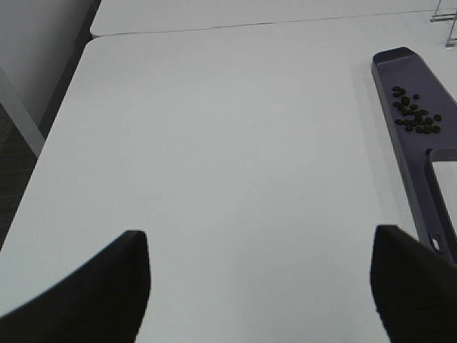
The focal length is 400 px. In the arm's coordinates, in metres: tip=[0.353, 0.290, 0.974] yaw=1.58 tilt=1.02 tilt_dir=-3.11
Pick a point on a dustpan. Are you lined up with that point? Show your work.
Dustpan: at (421, 136)
Where the gripper would land if lowered vertically: below the picture
Error right in the picture: about 0.197 m
Error up in the picture: about 0.267 m
Picture right, in the arm's axes = (cos(yaw), sin(yaw)) = (cos(1.58), sin(1.58)) = (-0.009, 1.000)
Picture up, in the arm's axes = (-sin(yaw), cos(yaw)) = (-1.000, -0.009)
Move = error right * picture right + error up * picture up = 0.197 * (-0.009, 1.000) + 0.267 * (-1.000, -0.009) = (-0.269, 0.195) m
Target = tip + move = (0.353, 0.290) + (-0.269, 0.195) = (0.084, 0.485) m
Length of the move = sqrt((-0.269)^2 + 0.195^2) = 0.332 m
Lined up (within 0.02 m)? 0.332 >= 0.02, so no
